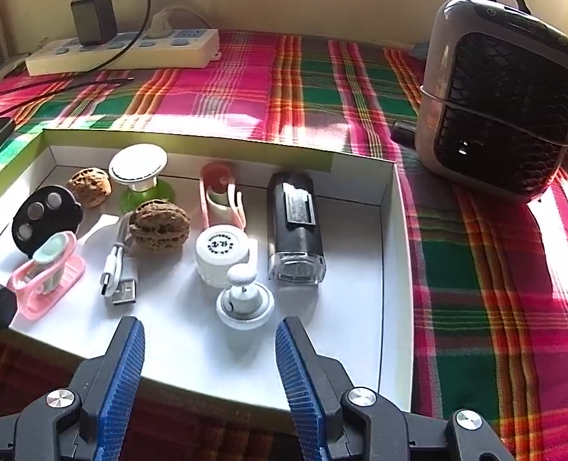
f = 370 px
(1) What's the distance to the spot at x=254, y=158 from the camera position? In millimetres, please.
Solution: 218 mm
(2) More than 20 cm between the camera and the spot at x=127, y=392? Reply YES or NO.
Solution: NO
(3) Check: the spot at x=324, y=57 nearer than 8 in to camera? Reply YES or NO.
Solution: NO
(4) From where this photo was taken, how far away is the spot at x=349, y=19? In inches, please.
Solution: 17.6 in
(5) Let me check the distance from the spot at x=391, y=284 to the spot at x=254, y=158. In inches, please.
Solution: 4.2 in
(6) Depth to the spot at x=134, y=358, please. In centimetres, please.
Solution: 9.9 cm
